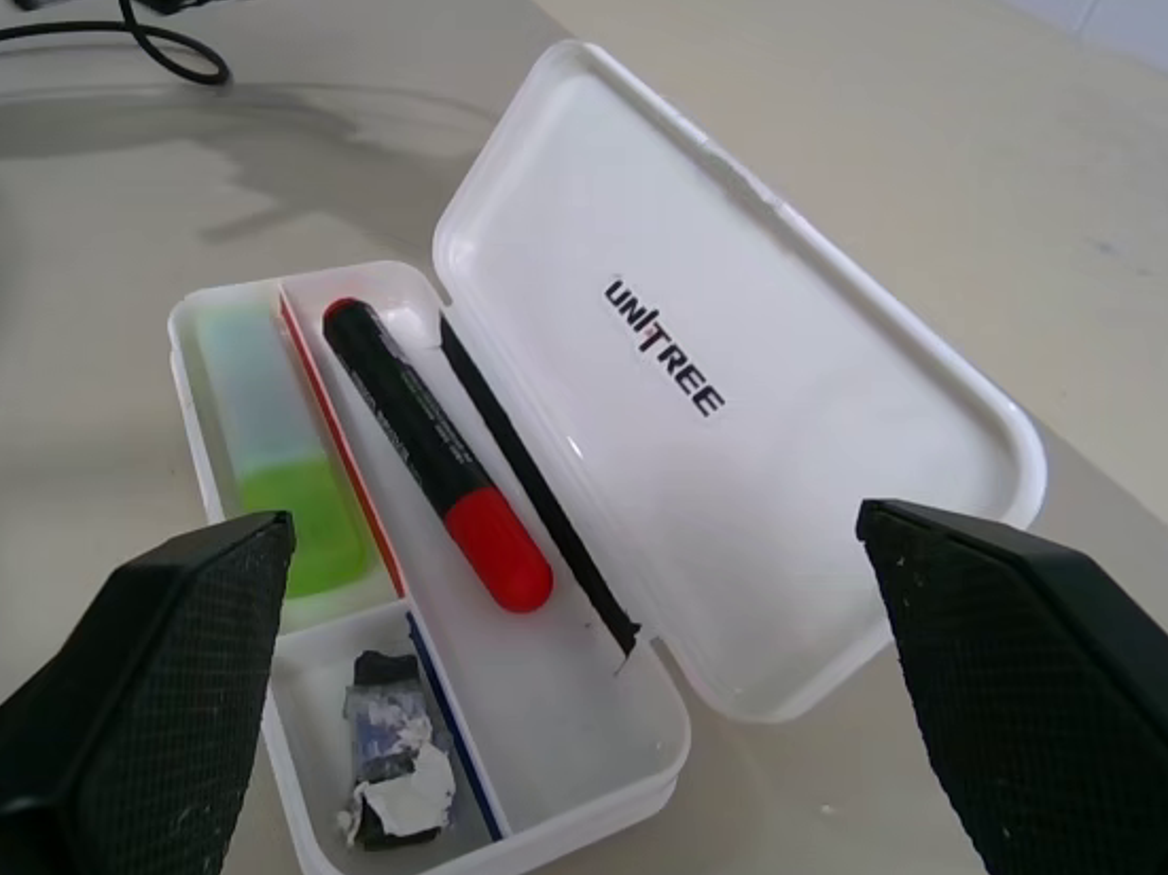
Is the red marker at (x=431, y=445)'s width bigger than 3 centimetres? Nope
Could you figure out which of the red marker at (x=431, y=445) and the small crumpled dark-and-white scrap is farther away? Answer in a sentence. The red marker lies farther out.
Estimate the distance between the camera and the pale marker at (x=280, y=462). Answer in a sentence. I'd say 24.2 centimetres.
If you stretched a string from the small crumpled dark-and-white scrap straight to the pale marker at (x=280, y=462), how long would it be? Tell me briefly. About 9.8 centimetres, straight-line.
